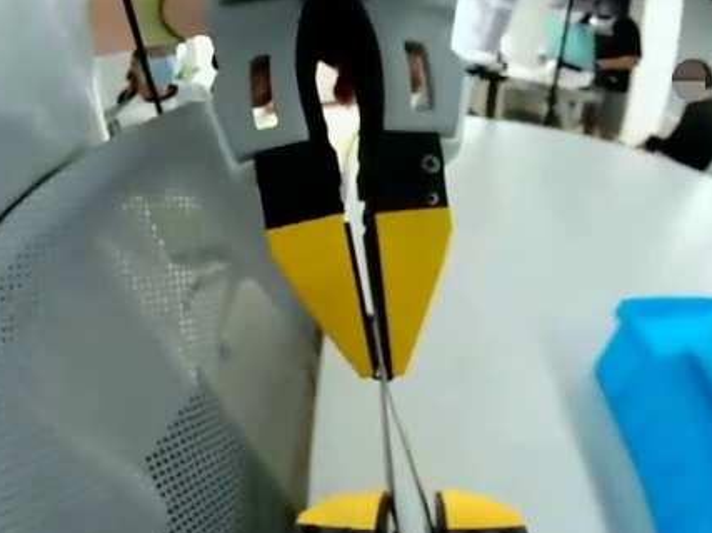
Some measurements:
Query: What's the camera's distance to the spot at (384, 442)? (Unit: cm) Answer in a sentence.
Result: Along the camera's viewing axis, the spot at (384, 442) is 15.2 cm out.
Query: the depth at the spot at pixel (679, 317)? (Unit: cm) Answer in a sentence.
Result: The distance from the camera to the spot at pixel (679, 317) is 15.3 cm.
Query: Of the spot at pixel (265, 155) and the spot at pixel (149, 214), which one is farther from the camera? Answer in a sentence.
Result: Comparing the spot at pixel (149, 214) with the spot at pixel (265, 155), the object at greater depth is the spot at pixel (149, 214).
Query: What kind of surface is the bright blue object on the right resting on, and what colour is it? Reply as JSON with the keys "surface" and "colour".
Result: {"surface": "table", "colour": "white"}
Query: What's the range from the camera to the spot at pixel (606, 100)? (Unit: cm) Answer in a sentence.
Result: The spot at pixel (606, 100) appears at a camera distance of 181.8 cm.
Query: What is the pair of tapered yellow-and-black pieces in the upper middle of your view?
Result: They are the fingers of a gripper.
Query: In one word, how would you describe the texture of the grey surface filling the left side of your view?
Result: Perforated
